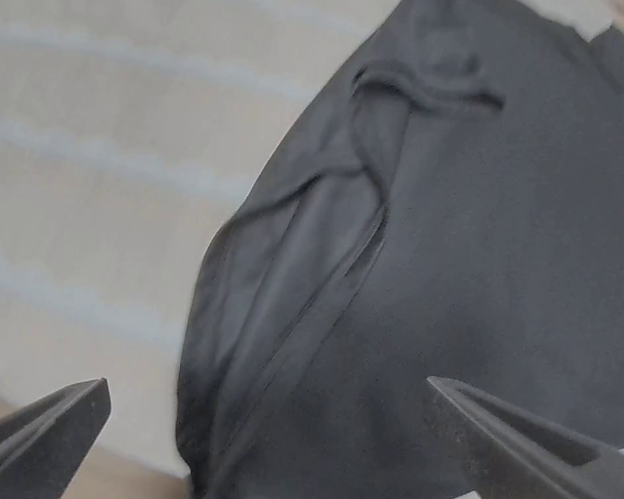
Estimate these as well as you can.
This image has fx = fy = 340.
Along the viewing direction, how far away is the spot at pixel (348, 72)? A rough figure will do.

Roughly 0.21 m

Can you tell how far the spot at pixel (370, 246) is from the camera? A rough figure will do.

Roughly 0.18 m

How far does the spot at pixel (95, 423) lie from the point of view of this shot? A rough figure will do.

Roughly 0.08 m

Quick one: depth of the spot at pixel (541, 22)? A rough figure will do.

Roughly 0.30 m

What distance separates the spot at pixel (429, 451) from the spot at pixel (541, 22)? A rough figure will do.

Roughly 0.42 m

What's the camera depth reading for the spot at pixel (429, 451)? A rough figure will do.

Roughly 0.17 m

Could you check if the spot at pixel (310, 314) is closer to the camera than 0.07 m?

No

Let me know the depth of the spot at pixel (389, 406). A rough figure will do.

Roughly 0.17 m

